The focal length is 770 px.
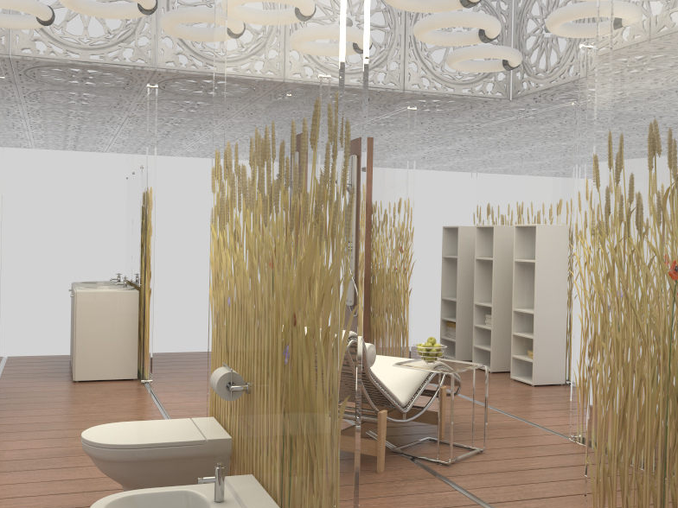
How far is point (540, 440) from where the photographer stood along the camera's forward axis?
202 inches

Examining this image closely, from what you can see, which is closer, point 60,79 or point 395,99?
point 60,79

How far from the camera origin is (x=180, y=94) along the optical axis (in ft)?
26.2

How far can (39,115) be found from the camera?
9509 mm

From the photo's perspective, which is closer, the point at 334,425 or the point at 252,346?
the point at 334,425

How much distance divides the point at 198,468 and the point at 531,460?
2.24 m

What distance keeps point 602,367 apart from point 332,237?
1.39 meters

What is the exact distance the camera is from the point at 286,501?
8.27 feet

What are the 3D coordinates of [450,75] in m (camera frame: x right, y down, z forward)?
(1.15, -1.83, 7.92)

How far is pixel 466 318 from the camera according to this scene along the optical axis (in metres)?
8.38

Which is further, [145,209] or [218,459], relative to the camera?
[145,209]

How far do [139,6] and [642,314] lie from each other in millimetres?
4417

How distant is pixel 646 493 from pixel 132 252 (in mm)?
5571

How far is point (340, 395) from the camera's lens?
2.27 m

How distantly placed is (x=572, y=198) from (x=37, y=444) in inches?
196

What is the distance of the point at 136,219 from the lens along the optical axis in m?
7.06

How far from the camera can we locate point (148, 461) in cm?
315

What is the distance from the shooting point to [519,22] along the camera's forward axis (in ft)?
26.4

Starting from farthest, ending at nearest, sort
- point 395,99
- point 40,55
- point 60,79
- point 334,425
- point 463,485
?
point 395,99 → point 60,79 → point 40,55 → point 463,485 → point 334,425

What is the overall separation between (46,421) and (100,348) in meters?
1.49

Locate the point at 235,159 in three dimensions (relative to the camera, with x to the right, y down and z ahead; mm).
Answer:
(-448, -410, 3300)

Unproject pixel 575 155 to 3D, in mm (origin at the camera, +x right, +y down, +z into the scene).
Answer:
(2179, -906, 7181)

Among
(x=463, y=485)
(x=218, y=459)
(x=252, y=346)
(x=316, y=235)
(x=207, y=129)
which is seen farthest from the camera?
(x=207, y=129)
